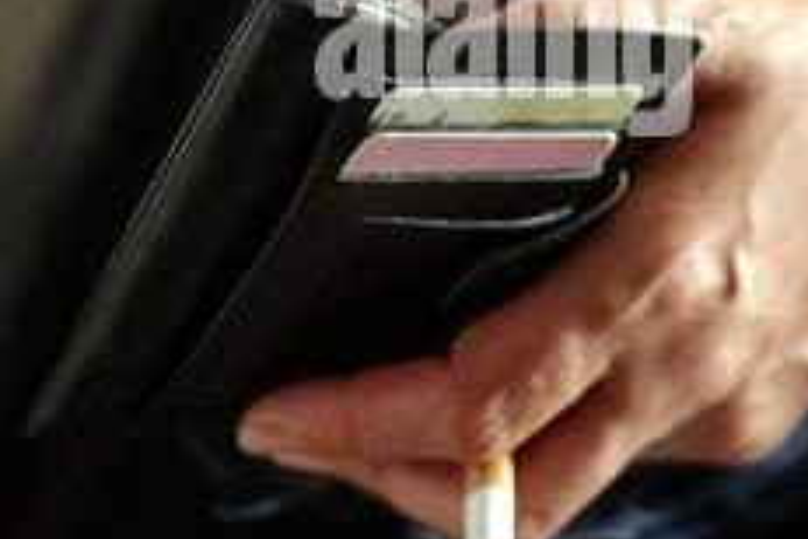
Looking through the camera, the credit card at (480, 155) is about 750 mm away.
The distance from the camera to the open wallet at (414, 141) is 741 mm.
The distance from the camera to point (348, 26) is 718 mm.
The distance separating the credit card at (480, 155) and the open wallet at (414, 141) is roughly 17 mm.
